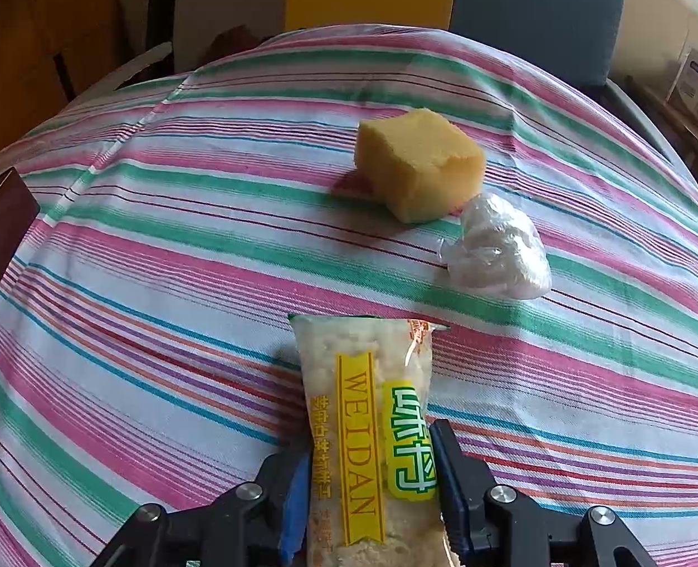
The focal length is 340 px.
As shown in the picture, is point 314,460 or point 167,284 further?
point 167,284

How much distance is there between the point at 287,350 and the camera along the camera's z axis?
0.14 meters

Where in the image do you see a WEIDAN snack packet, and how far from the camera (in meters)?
(370,450), 0.088 meters

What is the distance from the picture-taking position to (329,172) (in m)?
0.20

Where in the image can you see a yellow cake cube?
(420,163)

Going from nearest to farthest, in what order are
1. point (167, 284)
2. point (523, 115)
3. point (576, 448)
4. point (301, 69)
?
point (576, 448)
point (167, 284)
point (523, 115)
point (301, 69)

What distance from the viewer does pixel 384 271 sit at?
16.0cm

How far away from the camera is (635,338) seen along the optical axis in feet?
0.45

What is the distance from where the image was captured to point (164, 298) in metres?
0.15

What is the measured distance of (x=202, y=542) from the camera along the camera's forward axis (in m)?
0.05

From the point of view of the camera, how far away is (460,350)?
0.14 metres

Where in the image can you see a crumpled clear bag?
(498, 255)

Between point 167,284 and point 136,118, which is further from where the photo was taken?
point 136,118

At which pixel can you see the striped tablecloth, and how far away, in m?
(153, 283), 0.156 m

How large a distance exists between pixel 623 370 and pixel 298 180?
0.689ft

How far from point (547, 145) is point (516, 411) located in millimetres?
227

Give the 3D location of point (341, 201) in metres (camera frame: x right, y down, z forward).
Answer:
(-0.005, -0.046, 0.188)

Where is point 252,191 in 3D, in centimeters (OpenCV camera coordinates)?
(-5.8, -5.7, 19.6)

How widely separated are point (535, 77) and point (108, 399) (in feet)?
1.28

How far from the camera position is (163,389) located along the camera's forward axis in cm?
12.3

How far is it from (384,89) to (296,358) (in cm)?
23.4
